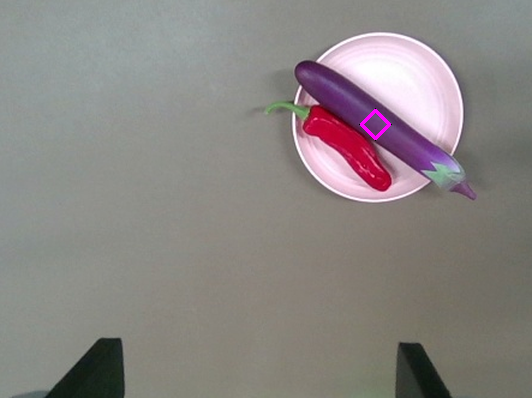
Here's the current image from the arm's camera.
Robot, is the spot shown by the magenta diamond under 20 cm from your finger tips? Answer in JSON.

{"answer": false}

